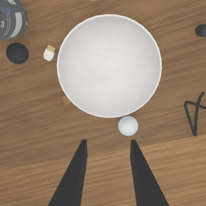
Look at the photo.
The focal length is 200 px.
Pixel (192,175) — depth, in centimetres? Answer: about 51.3cm
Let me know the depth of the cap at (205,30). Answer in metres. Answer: about 0.349m
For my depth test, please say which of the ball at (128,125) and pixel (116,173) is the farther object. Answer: pixel (116,173)
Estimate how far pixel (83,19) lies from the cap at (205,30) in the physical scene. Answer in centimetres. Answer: about 21.7cm
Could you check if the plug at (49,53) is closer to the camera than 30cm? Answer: no
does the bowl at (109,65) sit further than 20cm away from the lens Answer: yes
